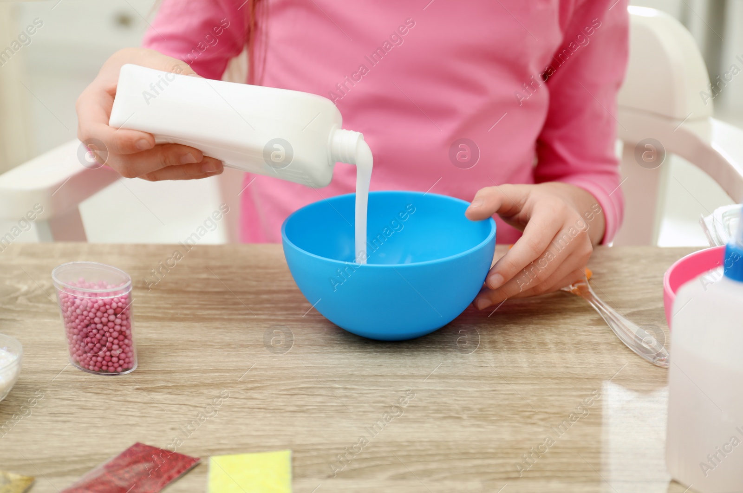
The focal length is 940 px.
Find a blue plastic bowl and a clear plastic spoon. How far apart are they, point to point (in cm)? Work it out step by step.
Blue plastic bowl: at (396, 264), depth ≈ 58.8 cm
Clear plastic spoon: at (623, 327), depth ≈ 59.7 cm
Difference in the image plane ≈ 15.0 cm
Depth difference = 59.7 - 58.8 = 0.9 cm
Straight-line distance = sqrt(difference in the image plane^2 + depth difference^2) = sqrt(15.0^2 + 0.9^2) = 15.0 cm
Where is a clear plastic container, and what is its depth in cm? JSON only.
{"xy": [96, 317], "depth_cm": 54.6}
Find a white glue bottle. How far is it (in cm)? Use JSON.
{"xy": [247, 128], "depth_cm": 54.3}
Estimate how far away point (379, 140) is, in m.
0.744
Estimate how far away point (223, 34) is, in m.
0.766
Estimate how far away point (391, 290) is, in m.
0.551
